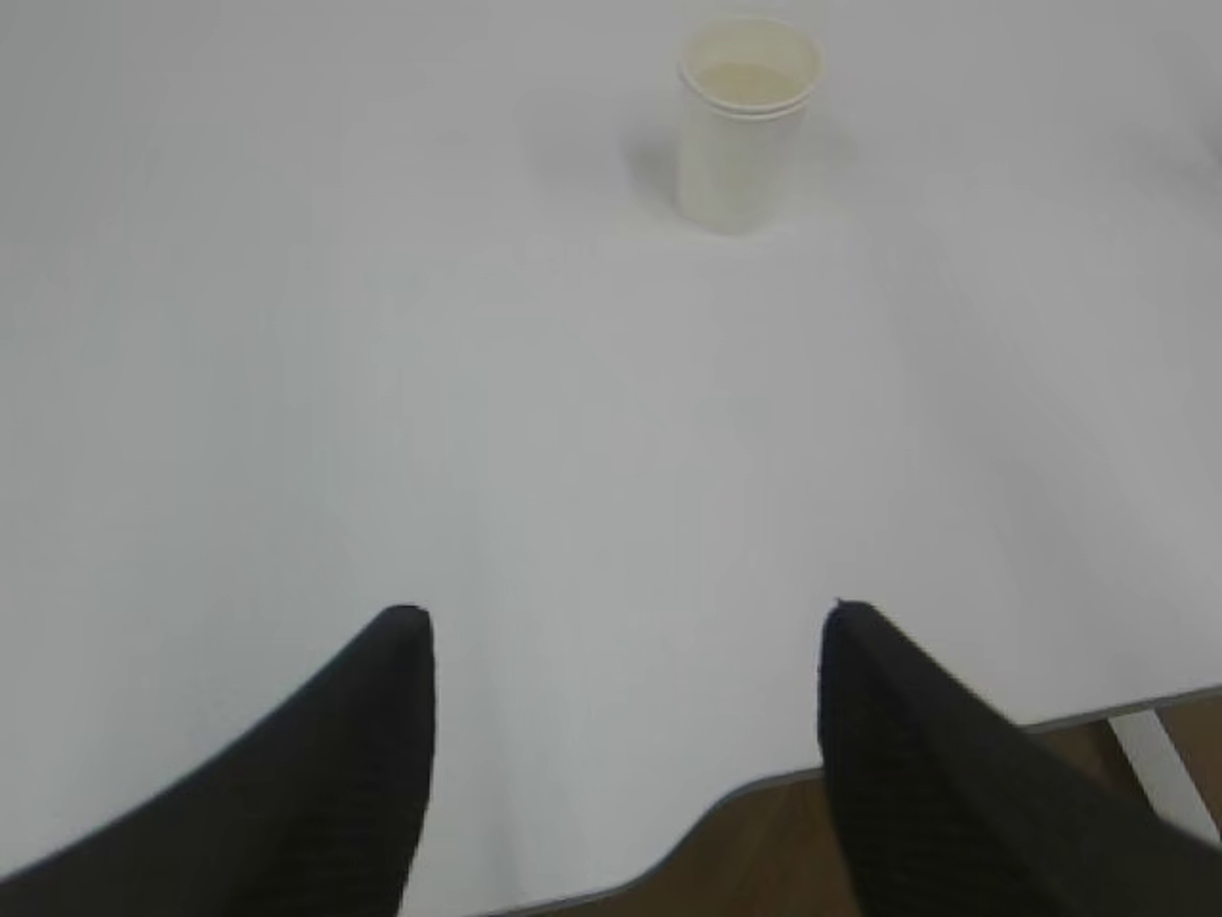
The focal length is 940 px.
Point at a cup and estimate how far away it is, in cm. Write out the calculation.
Pixel: (749, 67)
Edges: (683, 104), (792, 141)
Apparent size = √((792 - 683)² + (141 - 104)²) = 115 px
True size ≈ 5.5 cm
Depth = focal length × true size / apparent size = 940 × 5.5 / 115 = 45.0 cm
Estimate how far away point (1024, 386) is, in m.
0.45
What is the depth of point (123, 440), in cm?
41.4
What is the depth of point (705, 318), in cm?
47.0
